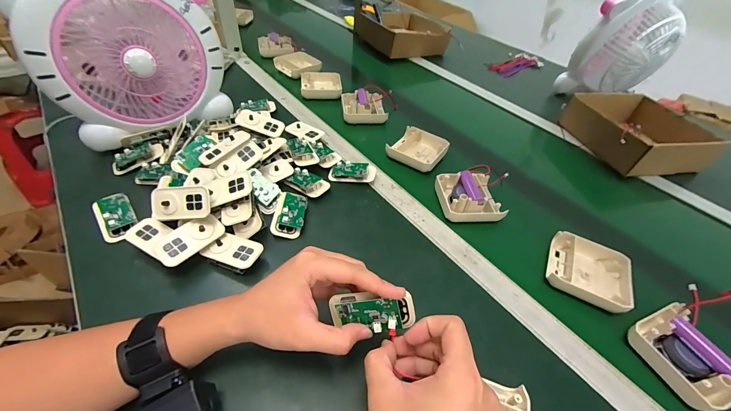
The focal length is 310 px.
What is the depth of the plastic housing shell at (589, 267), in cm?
41.8
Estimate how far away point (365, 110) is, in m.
0.656
